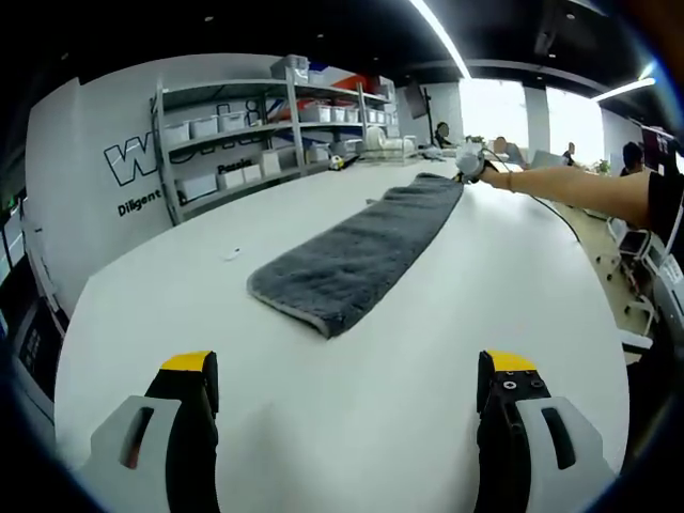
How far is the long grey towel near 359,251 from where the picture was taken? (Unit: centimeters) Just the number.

30.7

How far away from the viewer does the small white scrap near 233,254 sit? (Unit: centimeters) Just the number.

37.4

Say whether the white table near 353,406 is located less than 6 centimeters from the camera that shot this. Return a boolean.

False

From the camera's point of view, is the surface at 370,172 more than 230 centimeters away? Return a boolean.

False

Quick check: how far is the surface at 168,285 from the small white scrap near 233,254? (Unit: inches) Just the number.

5.5

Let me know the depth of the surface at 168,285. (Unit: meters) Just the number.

0.302

